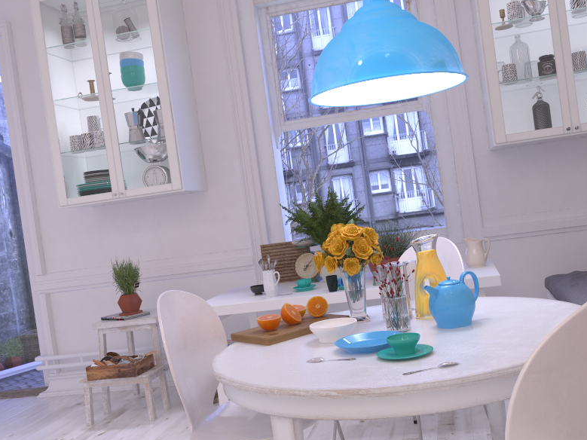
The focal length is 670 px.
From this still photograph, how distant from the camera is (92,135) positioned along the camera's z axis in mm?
4104

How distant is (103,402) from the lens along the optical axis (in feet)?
13.0

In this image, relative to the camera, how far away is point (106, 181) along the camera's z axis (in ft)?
13.4

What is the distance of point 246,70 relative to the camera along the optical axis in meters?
4.31

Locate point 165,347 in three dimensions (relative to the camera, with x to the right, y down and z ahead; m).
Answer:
(-0.35, 0.35, 1.84)

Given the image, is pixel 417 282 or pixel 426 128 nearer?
pixel 417 282

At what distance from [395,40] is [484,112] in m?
2.02

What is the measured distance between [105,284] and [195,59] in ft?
5.29

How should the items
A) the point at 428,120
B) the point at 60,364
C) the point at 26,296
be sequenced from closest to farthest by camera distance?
the point at 60,364
the point at 26,296
the point at 428,120

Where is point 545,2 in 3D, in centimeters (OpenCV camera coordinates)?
(134, -115, 347)

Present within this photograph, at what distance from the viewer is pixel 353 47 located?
2.15m

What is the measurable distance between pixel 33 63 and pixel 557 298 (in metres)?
3.65

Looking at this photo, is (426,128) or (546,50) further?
(426,128)

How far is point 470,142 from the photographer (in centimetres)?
396

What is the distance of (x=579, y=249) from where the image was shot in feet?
12.7

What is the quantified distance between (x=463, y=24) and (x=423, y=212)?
3.58 metres

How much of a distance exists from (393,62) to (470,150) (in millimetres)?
2026

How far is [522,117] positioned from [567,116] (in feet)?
0.76

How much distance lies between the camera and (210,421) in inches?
81.1

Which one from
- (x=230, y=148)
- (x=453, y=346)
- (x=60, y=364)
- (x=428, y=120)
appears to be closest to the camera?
(x=453, y=346)

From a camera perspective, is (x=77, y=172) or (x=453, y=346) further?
(x=77, y=172)

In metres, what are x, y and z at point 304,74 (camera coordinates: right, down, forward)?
(0.07, -0.94, 4.34)

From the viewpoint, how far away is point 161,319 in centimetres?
191
